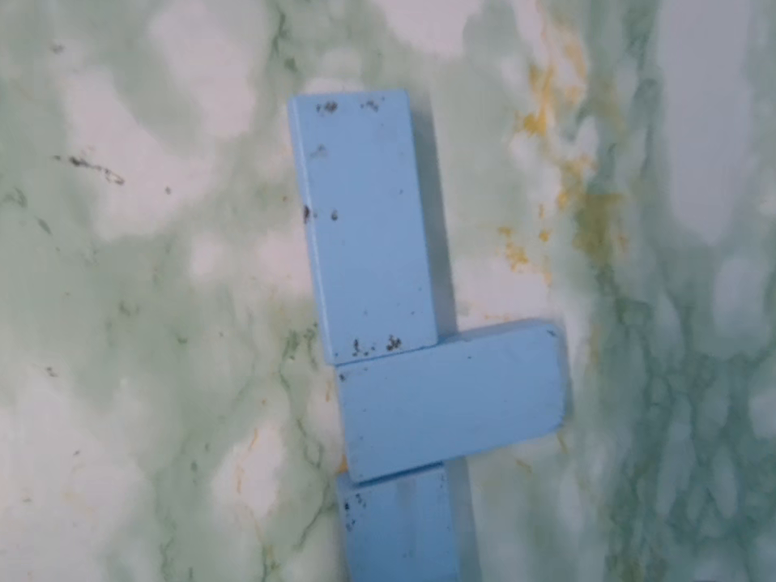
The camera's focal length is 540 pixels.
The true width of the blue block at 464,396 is 3 centimeters.
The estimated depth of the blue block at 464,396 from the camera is 14 centimeters.
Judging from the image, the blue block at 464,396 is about 6 centimeters long.
